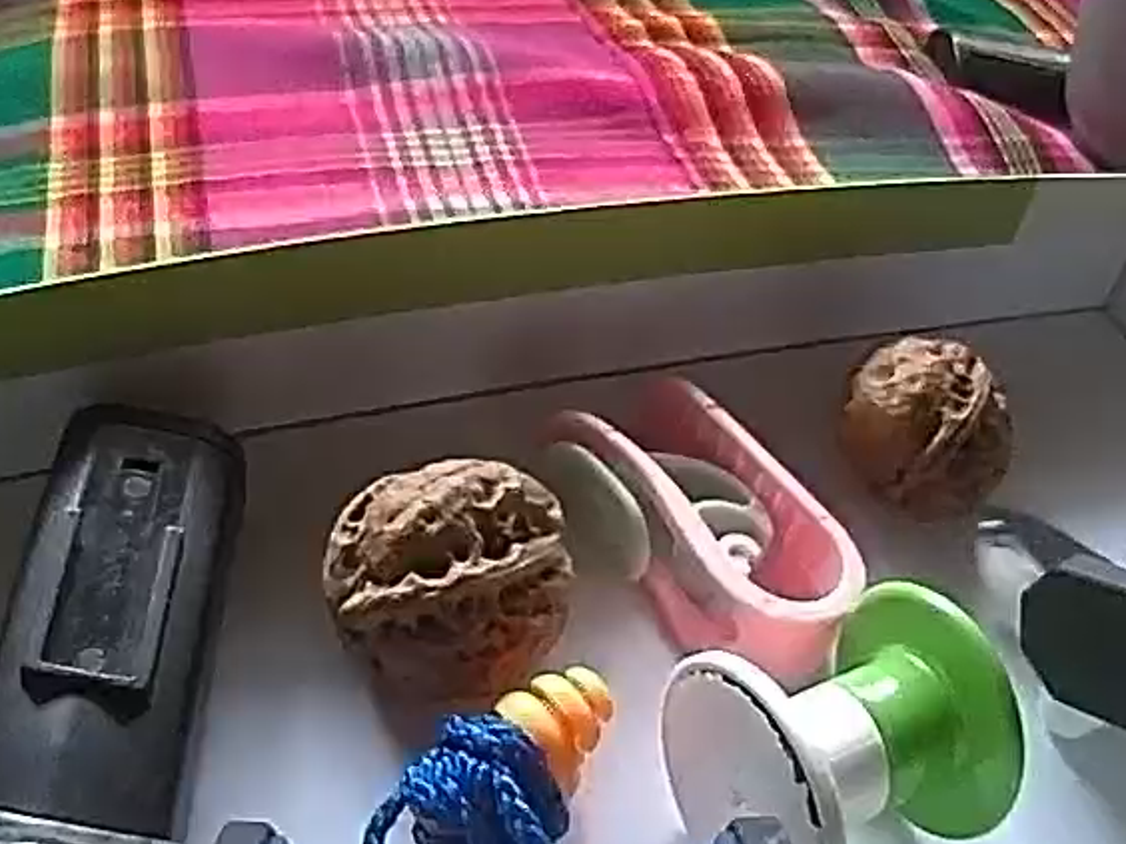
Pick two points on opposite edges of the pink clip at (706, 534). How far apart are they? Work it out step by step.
Physical span ~ 2.5 cm
Edges: (638, 575), (796, 482)
Span in the image = sqrt((796 - 638)**2 + (575 - 482)**2) = 183 px
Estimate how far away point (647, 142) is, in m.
0.244
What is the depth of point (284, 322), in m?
0.166
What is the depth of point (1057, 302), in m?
0.218
